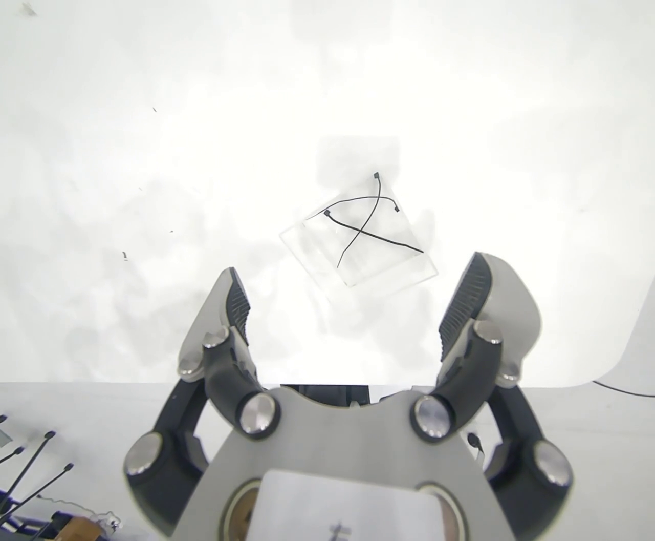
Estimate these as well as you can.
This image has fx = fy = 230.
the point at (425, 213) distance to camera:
0.199 meters.
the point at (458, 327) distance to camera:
0.083 meters.
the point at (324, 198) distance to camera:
0.205 meters.
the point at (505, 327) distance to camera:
0.074 meters.
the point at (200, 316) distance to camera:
0.091 meters.
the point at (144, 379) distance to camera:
0.346 meters.
